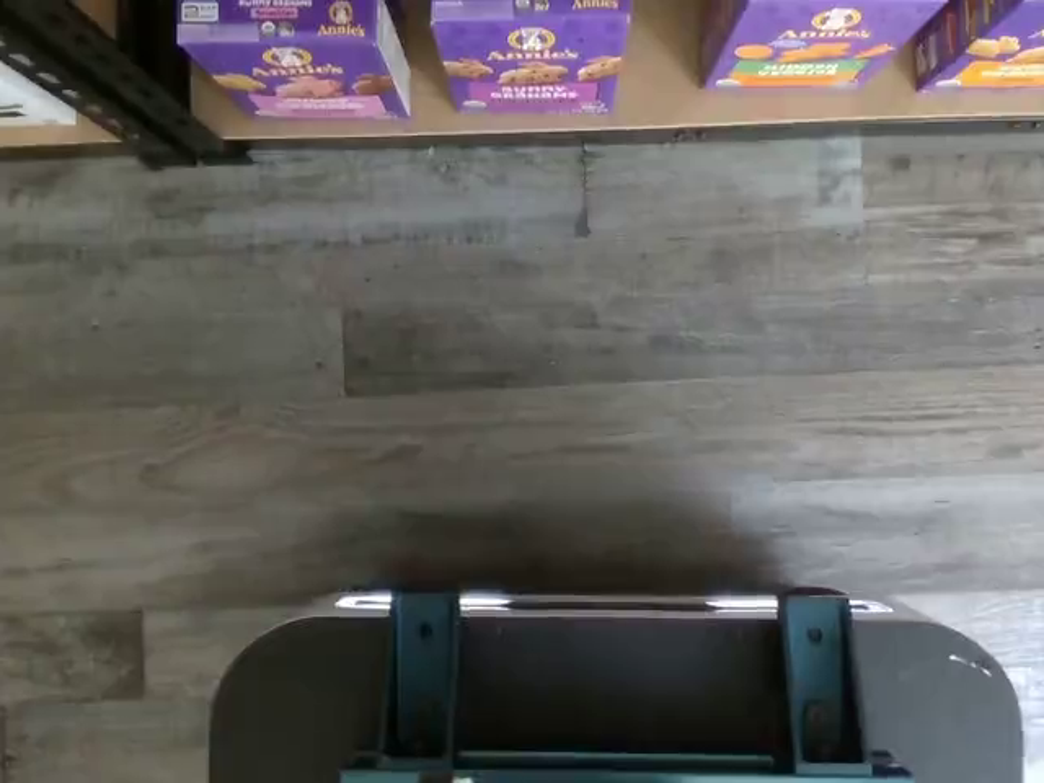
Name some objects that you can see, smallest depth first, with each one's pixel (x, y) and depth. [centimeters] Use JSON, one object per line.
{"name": "purple snack box", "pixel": [296, 59], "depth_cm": 71.2}
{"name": "black metal shelf frame", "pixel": [134, 85], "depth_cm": 73.6}
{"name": "purple snack box", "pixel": [499, 56], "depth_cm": 73.7}
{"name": "purple snack box", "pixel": [746, 43], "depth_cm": 75.9}
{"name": "purple snack box", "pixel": [969, 43], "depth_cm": 77.1}

